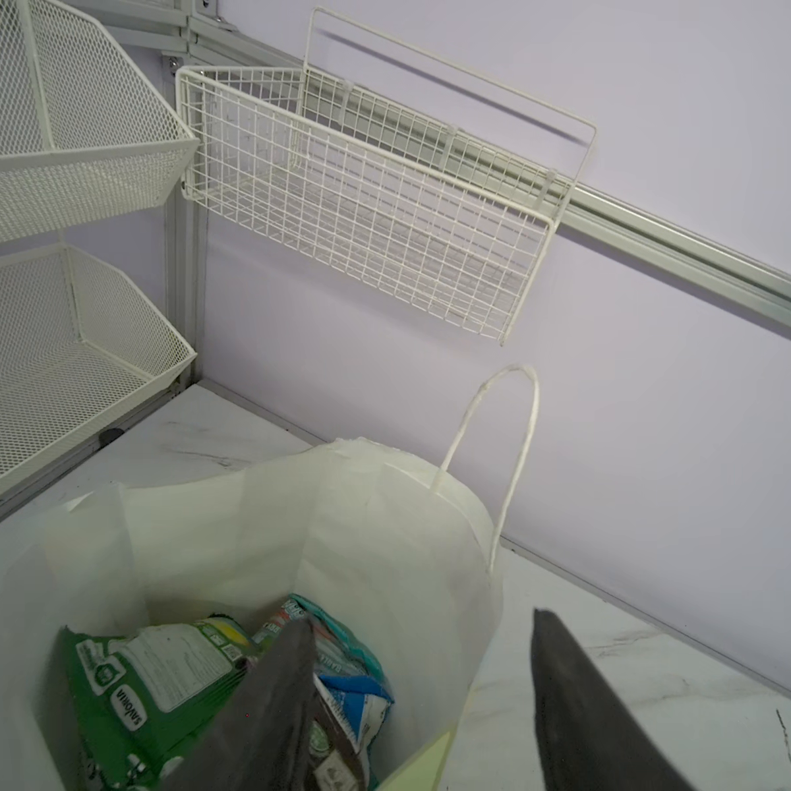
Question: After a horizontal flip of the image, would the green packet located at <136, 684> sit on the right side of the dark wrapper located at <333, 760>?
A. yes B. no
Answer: A.

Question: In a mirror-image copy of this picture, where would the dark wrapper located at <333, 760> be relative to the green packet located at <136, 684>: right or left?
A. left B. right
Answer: A.

